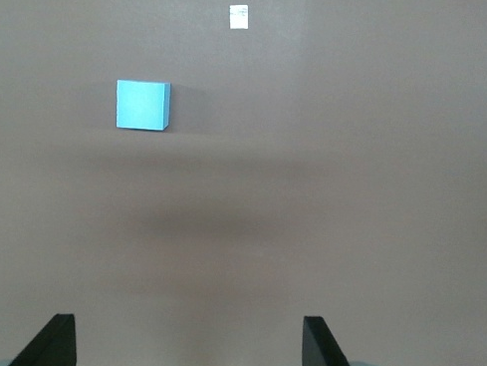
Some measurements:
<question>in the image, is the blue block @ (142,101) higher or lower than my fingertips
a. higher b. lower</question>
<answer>a</answer>
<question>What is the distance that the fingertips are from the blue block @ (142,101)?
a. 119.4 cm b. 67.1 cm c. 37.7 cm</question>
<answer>c</answer>
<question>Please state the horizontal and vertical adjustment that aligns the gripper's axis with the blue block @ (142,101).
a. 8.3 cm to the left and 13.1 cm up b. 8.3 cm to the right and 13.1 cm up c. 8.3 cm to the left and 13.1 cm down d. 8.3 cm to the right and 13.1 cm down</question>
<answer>a</answer>
